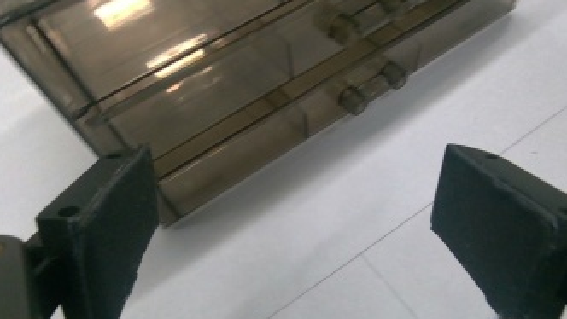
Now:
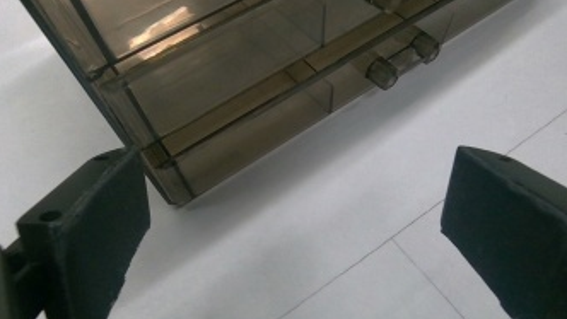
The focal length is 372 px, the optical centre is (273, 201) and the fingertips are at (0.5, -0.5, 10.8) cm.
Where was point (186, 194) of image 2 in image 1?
[172, 215]
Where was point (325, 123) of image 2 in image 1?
[303, 148]
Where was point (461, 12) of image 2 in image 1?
[430, 43]
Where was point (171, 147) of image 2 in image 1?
[158, 170]
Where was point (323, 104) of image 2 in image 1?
[300, 130]
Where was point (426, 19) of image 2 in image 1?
[395, 48]
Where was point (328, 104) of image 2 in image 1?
[304, 130]
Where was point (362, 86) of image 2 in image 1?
[336, 113]
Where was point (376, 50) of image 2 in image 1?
[347, 78]
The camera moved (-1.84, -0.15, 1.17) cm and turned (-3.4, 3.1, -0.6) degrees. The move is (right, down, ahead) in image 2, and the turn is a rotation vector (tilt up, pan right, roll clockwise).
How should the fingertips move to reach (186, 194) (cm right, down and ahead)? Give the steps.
Same point in image 1: (172, 215)
Lens distortion: small
Corrected for the turn = (172, 215) rotated by (3.4, -3.1, 0.6) degrees = (150, 192)
Parallax in x = 150 - 186 = -36 px
Pixels from centre = 150 - 273 = -123 px
Depth = (focal length * move right - pixels from centre * move ahead) / parallax = (372 * (-1.84) - (-123) * 1.17) / (-36) = (-684.48 - (-143.91)) / (-36) = -540.57 / (-36) = 15.0 cm
Right of the camera = (x - centre x) * depth / focal length = (186 - 273) * 15.0 / 372 = -3.5 cm
Down from the camera = (y - centre y) * depth / focal length = (194 - 201) * 15.0 / 372 = -0.3 cm
Offset = (right, down, depth) - fingertips = (-3.5, -0.3, 15.0) - (0.5, -0.5, 10.8) = (-4.0, 0.2, 4.2) cm
Between the fingers? no
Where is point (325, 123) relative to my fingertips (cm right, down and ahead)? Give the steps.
Same point in image 1: (303, 148)
Lens distortion: small
Corrected for the turn = (303, 148) rotated by (3.4, -3.1, 0.6) degrees = (284, 126)
Parallax in x = 284 - 325 = -41 px
Pixels from centre = 284 - 273 = 11 px
Depth = (focal length * move right - pixels from centre * move ahead) / parallax = (372 * (-1.84) - 11 * 1.17) / (-41) = (-684.48 - 12.87) / (-41) = -697.35 / (-41) = 17.0 cm
Right of the camera = (x - centre x) * depth / focal length = (325 - 273) * 17.0 / 372 = 2.4 cm
Down from the camera = (y - centre y) * depth / focal length = (123 - 201) * 17.0 / 372 = -3.6 cm
Offset = (right, down, depth) - fingertips = (2.4, -3.6, 17.0) - (0.5, -0.5, 10.8) = (1.9, -3.1, 6.2) cm
Between the fingers? no
